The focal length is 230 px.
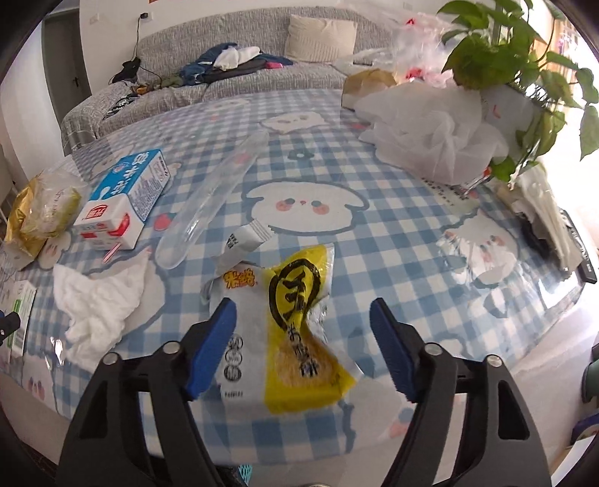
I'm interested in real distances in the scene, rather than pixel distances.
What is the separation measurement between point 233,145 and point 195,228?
0.486ft

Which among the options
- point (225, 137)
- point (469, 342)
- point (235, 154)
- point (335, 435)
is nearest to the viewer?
point (335, 435)

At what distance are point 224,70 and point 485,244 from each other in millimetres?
1229

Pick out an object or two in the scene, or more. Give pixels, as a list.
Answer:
- crumpled white tissue (99, 303)
- clear plastic tube (213, 194)
- plant (525, 75)

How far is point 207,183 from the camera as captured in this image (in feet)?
0.733

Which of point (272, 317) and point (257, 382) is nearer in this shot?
point (257, 382)

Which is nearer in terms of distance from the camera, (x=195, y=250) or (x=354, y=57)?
(x=195, y=250)

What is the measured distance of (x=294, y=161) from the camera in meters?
0.247

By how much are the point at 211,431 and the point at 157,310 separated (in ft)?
0.298

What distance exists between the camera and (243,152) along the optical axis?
0.263 meters

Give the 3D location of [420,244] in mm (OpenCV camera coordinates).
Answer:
(95, 1, 176)

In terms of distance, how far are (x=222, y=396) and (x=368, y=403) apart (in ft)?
0.264

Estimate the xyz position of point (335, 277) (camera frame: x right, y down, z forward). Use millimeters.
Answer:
(20, 23, 157)

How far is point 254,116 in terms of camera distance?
13.44 inches

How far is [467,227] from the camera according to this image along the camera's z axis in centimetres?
19.0

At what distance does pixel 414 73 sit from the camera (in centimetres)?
29.2

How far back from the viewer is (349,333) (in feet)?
0.433

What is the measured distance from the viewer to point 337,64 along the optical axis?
0.322m
